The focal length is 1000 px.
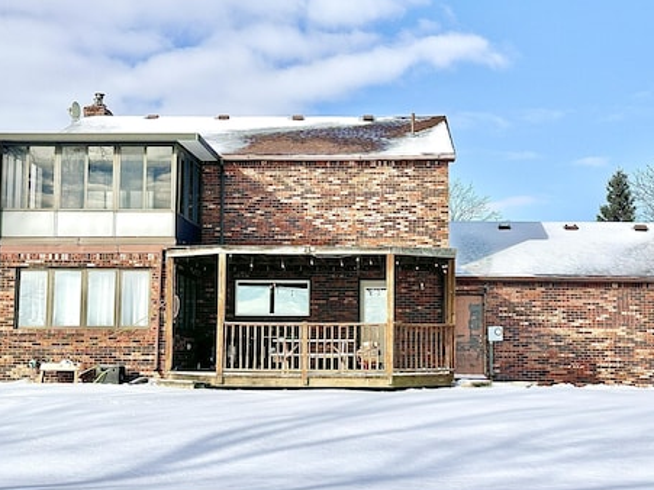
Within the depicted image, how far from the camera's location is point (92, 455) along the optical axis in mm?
10809

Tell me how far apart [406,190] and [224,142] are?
468cm

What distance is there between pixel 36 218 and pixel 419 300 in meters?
8.44

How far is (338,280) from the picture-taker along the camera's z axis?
73.2ft

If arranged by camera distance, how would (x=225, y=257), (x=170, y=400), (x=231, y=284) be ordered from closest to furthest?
(x=170, y=400), (x=225, y=257), (x=231, y=284)

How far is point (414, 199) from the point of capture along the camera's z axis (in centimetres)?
2258

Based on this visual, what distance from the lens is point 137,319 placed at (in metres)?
20.6

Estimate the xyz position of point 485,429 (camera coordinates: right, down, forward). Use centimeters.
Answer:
(201, 235, 1263)

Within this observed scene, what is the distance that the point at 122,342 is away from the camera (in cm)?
2056

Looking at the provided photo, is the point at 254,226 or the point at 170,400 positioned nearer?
the point at 170,400

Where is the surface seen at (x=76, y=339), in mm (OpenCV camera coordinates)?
(-5151, 1949, 20565)

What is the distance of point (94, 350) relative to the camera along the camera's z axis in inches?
809

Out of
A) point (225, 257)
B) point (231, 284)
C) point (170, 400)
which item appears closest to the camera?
point (170, 400)

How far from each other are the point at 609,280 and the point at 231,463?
14279mm

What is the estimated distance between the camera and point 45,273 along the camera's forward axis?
20.8 m

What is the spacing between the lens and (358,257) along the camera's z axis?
66.7 ft

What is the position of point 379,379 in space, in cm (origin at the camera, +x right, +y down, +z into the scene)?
(98, 253, 1879)

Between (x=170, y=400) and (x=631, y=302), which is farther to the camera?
(x=631, y=302)

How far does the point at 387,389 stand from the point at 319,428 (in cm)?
658

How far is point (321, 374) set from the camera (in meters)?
18.9

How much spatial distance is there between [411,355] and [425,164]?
15.9ft

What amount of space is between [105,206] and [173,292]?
98.4 inches

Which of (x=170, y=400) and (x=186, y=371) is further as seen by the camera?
(x=186, y=371)
